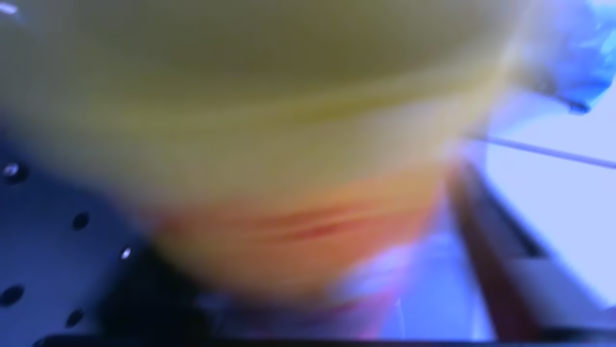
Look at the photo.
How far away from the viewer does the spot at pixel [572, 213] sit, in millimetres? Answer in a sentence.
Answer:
Looking through the camera, the spot at pixel [572, 213] is about 253 millimeters away.
